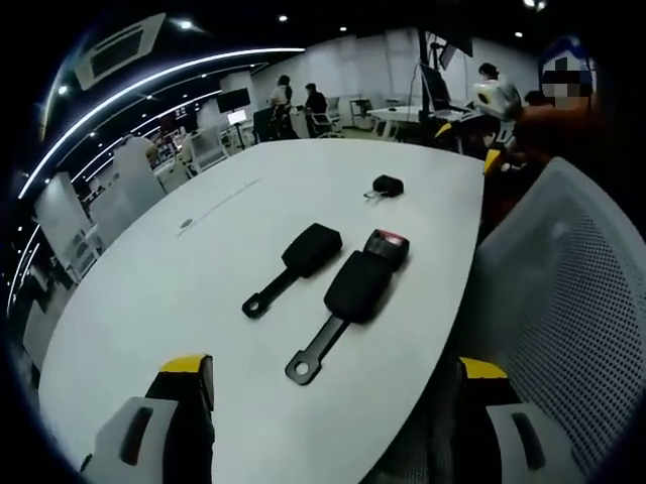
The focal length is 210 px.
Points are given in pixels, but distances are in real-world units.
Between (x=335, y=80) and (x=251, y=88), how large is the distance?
2530mm

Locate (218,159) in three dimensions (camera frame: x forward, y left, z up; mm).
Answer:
(2651, 1730, 1471)

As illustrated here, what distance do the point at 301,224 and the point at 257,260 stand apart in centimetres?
10.6

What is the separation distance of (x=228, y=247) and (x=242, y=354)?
0.224 m

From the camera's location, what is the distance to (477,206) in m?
0.350

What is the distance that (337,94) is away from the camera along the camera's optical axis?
12.394 feet

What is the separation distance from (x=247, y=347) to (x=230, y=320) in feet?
0.172

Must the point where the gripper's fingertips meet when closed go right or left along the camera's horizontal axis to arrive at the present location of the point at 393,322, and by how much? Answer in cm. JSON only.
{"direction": "right", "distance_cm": 6.3}

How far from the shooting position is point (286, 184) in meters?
0.537

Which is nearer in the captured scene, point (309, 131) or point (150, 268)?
point (150, 268)

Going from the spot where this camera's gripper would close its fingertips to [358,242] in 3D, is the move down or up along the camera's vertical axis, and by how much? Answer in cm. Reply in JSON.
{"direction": "up", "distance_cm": 8.0}

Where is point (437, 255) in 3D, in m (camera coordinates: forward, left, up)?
(0.278, -0.149, 0.002)

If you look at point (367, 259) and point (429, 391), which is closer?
point (429, 391)

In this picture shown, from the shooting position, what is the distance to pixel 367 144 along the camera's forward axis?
0.715 m

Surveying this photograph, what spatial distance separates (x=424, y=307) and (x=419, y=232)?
13.8cm

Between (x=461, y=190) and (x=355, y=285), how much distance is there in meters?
0.368

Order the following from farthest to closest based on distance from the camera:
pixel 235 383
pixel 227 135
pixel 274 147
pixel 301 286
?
pixel 227 135
pixel 274 147
pixel 301 286
pixel 235 383

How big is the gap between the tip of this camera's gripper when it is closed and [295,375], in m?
0.103

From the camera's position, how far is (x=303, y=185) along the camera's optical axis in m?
0.513

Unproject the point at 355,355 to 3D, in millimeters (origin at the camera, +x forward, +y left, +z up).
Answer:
(200, -23, -100)

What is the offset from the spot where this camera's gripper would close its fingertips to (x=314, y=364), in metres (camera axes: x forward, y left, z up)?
(0.080, 0.022, -0.050)

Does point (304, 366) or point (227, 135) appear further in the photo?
point (227, 135)

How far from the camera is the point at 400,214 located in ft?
1.184

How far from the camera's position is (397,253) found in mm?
257

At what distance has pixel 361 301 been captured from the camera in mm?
215

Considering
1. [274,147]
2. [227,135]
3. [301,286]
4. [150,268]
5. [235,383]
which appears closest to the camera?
[235,383]

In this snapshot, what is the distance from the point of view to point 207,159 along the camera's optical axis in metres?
2.516
